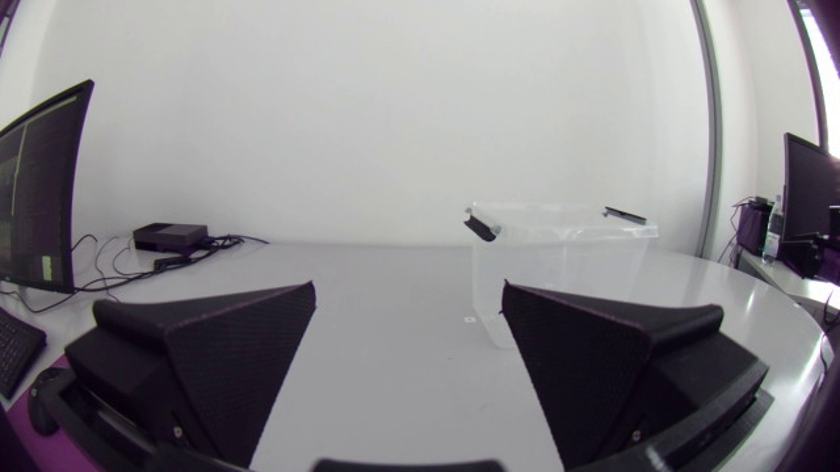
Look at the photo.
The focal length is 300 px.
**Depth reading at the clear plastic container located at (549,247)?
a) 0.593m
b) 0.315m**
b)

